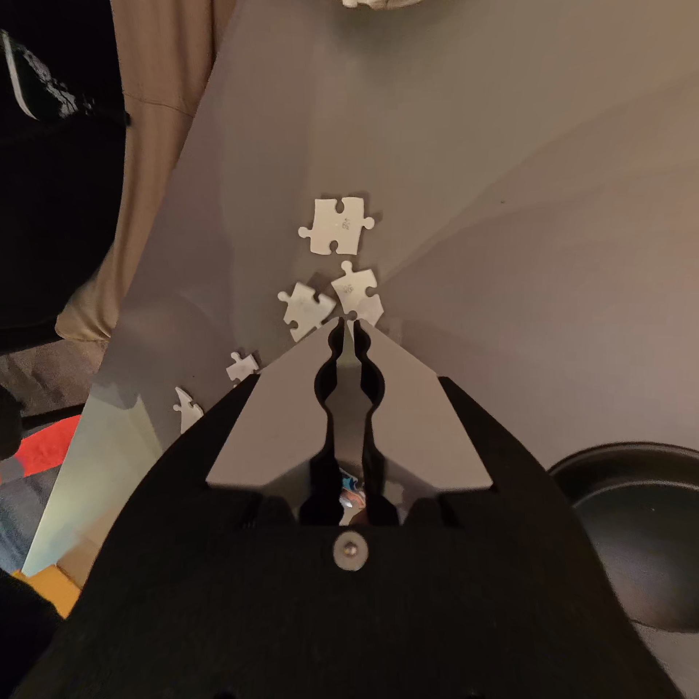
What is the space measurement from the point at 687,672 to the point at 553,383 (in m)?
0.154

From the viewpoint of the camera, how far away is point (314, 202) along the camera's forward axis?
15.6 cm

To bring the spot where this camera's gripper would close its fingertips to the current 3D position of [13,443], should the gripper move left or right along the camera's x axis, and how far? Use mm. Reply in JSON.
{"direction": "left", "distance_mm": 266}

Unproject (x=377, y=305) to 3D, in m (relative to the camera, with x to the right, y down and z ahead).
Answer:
(0.015, -0.023, 0.155)

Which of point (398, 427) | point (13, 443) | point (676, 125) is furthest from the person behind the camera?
point (13, 443)

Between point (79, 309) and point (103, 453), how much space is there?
143 mm

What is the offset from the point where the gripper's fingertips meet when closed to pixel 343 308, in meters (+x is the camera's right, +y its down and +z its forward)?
(-0.004, -0.008, 0.012)

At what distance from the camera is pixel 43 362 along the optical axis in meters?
1.702

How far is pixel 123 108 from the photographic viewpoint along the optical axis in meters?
0.200

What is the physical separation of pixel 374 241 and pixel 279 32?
0.111 meters

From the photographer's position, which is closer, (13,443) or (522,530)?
(522,530)

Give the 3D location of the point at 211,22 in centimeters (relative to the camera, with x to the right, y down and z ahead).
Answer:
(-9.3, -22.0, 19.7)

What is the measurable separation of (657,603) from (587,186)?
0.582 ft

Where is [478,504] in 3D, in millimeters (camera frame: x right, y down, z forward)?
(27, 32, 61)

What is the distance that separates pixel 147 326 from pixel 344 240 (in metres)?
0.174

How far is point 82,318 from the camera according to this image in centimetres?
29.1

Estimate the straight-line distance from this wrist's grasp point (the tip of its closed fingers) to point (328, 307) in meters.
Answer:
0.020

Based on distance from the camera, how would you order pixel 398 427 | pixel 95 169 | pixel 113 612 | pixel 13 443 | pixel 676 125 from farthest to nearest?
1. pixel 13 443
2. pixel 95 169
3. pixel 676 125
4. pixel 398 427
5. pixel 113 612

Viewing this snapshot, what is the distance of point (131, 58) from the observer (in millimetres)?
189

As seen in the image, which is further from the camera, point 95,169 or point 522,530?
point 95,169

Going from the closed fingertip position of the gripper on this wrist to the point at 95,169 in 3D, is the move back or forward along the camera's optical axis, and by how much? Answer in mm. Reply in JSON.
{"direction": "forward", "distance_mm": 58}

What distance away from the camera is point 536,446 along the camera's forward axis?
0.143m

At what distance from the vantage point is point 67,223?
219mm

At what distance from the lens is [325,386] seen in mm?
102

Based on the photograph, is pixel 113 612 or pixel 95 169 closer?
pixel 113 612

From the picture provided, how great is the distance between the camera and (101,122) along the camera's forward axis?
0.196 m

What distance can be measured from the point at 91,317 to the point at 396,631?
36.6 centimetres
